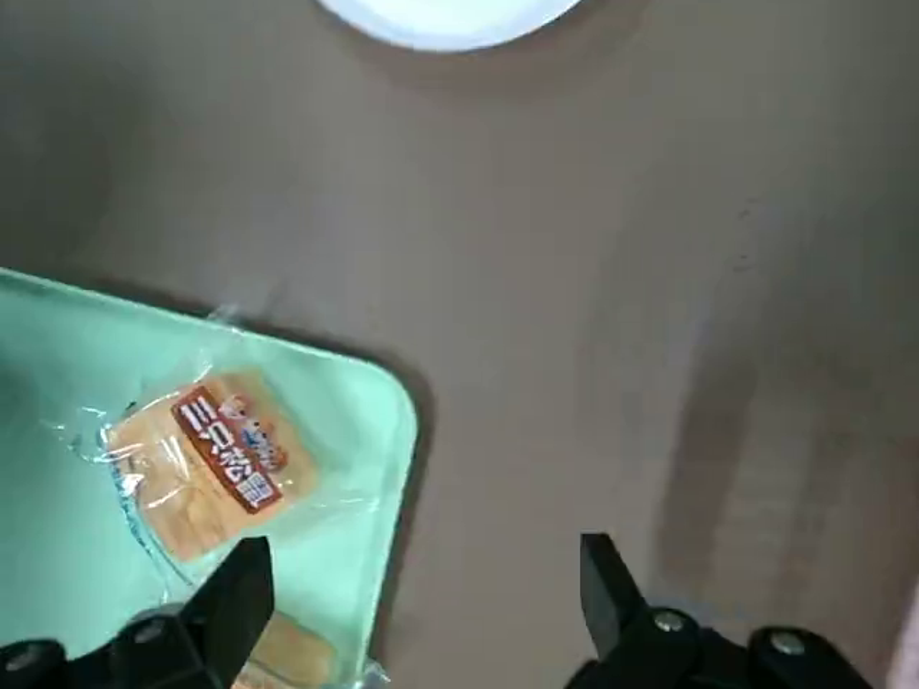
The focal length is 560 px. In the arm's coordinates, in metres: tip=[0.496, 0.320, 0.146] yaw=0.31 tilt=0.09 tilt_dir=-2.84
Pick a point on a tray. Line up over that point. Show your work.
Tray: pixel (78, 348)
Spot straight below the gripper: (471, 418)
Gap right in the picture ≈ -0.221 m
Gap up in the picture ≈ 0.037 m
Picture right, in the arm's axes = (cos(yaw), sin(yaw)) = (cos(0.31), sin(0.31)) = (0.952, 0.305)
Picture up, in the arm's axes = (-sin(yaw), cos(yaw)) = (-0.305, 0.952)
Move = gap right * picture right + gap up * picture up = -0.221 * (0.952, 0.305) + 0.037 * (-0.305, 0.952) = (-0.222, -0.032) m
Goal = tip + move = (0.496, 0.320) + (-0.222, -0.032) = (0.274, 0.288) m
Distance to move = sqrt((-0.222)^2 + (-0.032)^2) = 0.224 m
Lined up before moving (within 0.02 m)? 0.224 >= 0.02, so no
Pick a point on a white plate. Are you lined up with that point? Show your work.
White plate: pixel (422, 25)
Spot straight below the gripper: (471, 418)
Gap right in the picture ≈ -0.021 m
Gap up in the picture ≈ 0.195 m
Picture right, in the arm's axes = (cos(yaw), sin(yaw)) = (cos(0.31), sin(0.31)) = (0.952, 0.305)
Picture up, in the arm's axes = (-sin(yaw), cos(yaw)) = (-0.305, 0.952)
Move = gap right * picture right + gap up * picture up = -0.021 * (0.952, 0.305) + 0.195 * (-0.305, 0.952) = (-0.079, 0.179) m
Goal = tip + move = (0.496, 0.320) + (-0.079, 0.179) = (0.417, 0.499) m
Distance to move = sqrt((-0.079)^2 + 0.179^2) = 0.196 m
Lined up (within 0.02 m)? 0.196 >= 0.02, so no
